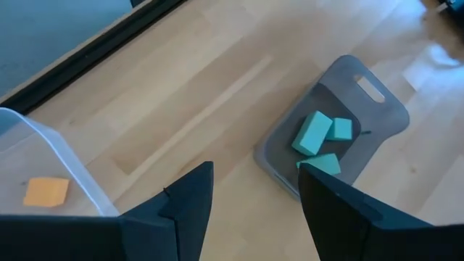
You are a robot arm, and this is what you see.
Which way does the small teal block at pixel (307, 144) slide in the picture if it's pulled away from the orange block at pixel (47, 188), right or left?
right
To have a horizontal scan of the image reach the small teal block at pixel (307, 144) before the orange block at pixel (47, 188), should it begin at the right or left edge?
right
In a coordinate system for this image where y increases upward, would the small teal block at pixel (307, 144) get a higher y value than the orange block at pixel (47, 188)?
yes
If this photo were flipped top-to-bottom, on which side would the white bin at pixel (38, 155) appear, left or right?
left
